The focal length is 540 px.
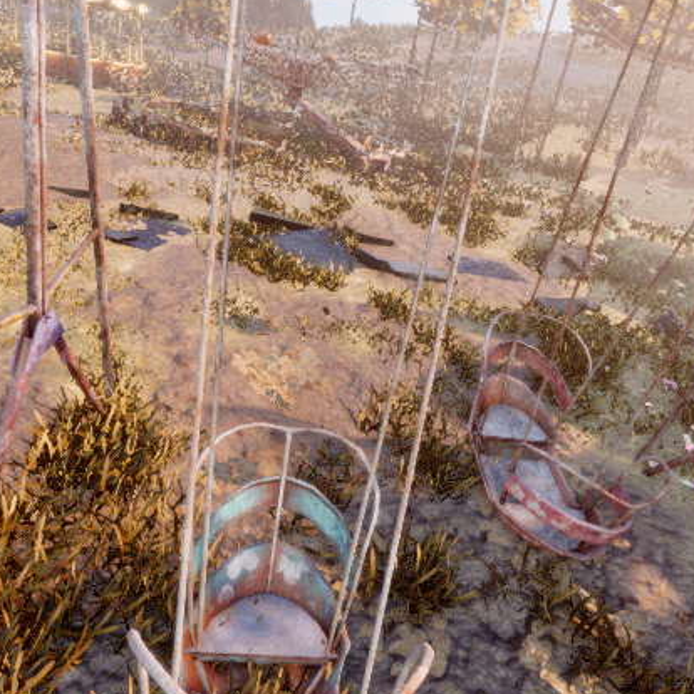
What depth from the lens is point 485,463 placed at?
581cm

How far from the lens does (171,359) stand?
676 cm

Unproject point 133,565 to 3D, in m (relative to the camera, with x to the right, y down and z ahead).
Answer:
(-1.51, 1.51, 4.12)

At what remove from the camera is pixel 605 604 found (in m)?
4.65

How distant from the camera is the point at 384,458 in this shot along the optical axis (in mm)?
6140

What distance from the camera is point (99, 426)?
5.21 metres

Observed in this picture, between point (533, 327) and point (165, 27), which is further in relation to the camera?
point (165, 27)

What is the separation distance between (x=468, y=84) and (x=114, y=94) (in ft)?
104

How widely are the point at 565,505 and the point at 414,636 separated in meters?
2.16

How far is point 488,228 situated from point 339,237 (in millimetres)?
5787

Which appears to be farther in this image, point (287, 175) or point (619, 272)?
point (287, 175)

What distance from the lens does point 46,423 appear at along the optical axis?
5377 mm

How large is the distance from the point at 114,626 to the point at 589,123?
46892 mm

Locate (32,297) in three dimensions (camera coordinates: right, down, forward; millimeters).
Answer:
(-1981, -337, 3443)

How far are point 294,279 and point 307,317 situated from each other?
100 centimetres

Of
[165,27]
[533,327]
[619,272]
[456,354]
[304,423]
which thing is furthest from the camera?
[165,27]

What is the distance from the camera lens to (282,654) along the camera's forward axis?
3.60 m

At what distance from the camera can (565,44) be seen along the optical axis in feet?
223

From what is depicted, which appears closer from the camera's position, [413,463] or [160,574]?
[413,463]

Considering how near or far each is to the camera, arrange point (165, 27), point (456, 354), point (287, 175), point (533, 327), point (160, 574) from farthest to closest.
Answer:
point (165, 27)
point (287, 175)
point (533, 327)
point (456, 354)
point (160, 574)

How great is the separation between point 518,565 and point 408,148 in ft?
70.8

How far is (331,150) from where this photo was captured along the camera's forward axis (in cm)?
2080

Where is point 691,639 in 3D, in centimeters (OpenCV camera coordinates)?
(287, 238, 474)
